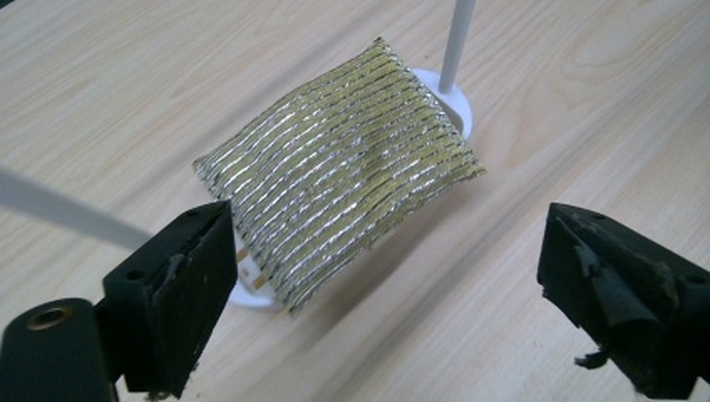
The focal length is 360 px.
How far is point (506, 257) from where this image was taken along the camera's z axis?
195 millimetres

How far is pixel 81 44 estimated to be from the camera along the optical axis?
0.26 metres

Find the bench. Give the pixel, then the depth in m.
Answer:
(124, 76), 0.252 m

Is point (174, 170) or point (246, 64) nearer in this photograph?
point (174, 170)

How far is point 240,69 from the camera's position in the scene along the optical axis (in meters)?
0.25

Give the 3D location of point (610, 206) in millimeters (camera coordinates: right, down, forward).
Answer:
(142, 3, 201)

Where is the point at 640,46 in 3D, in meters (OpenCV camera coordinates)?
(0.186, -0.101, 0.235)

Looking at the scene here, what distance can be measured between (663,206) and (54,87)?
0.39m

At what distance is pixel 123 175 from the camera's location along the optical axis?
22.7cm

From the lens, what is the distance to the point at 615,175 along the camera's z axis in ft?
0.68

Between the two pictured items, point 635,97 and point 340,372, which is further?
point 635,97

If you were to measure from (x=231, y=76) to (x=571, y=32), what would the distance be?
23.0 cm

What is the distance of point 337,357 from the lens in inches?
7.29

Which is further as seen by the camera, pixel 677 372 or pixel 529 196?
pixel 529 196

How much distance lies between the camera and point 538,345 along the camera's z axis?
0.18 metres

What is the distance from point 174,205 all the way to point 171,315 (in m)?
0.17

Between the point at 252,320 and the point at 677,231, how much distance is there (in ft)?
0.77

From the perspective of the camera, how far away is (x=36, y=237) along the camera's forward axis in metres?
0.22
